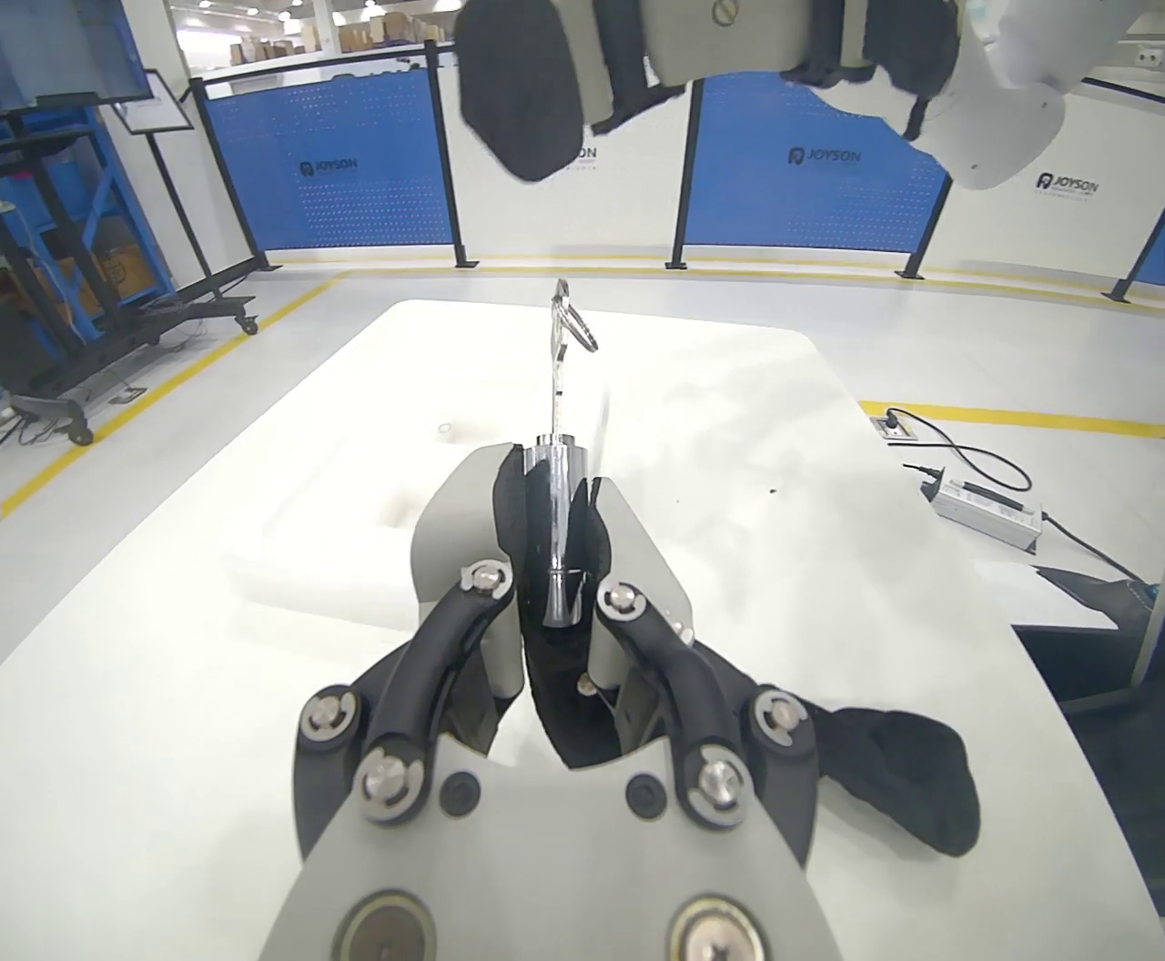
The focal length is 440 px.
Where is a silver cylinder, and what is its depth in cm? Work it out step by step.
Position in the image: (564, 459)
Edges: (555, 434), (555, 627)
Span in pixels = 627 - 434 = 193 px
Physical span ≈ 5.3 cm
Depth = focal length · physical span / span in pixels = 440 · 5.3 / 193 = 12.1 cm
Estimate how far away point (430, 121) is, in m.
2.418
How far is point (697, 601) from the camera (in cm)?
26.8
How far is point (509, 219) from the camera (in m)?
2.761
